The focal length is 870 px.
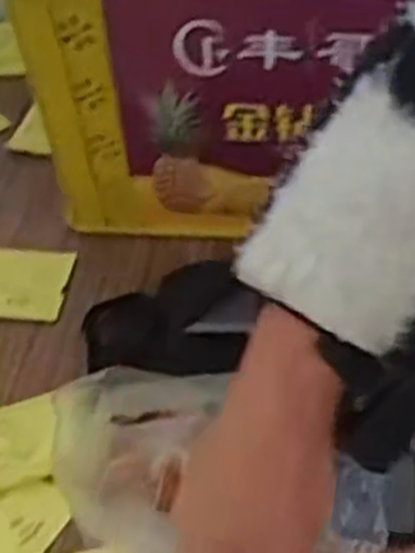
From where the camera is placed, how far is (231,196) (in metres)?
0.830

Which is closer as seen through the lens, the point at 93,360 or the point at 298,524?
the point at 298,524

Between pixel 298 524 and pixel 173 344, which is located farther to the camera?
pixel 173 344

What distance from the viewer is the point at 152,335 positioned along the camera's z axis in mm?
729

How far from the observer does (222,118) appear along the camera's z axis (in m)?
0.765

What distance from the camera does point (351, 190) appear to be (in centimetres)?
32.5

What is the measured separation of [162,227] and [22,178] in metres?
0.212

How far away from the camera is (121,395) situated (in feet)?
1.985

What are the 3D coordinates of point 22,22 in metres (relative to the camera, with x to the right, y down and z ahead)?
(-0.152, -0.208, 0.735)

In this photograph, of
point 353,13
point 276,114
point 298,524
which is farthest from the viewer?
point 276,114

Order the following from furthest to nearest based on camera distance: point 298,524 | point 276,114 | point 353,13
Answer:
point 276,114, point 353,13, point 298,524

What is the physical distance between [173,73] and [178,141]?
0.069m

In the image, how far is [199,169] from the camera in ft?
2.665

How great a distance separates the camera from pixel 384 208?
321 millimetres

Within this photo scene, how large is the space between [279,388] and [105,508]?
30.7 cm

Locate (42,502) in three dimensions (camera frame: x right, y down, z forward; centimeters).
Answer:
(-13.3, 18.2, 68.7)

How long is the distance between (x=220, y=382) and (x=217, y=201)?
267 mm

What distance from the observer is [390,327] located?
31.9cm

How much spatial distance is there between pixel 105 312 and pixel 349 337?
0.485 meters

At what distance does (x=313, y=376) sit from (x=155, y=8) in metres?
0.454

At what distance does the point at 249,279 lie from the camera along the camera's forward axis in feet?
1.128

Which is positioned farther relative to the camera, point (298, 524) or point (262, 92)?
point (262, 92)

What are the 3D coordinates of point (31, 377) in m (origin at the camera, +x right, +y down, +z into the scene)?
(-0.164, 0.094, 0.804)
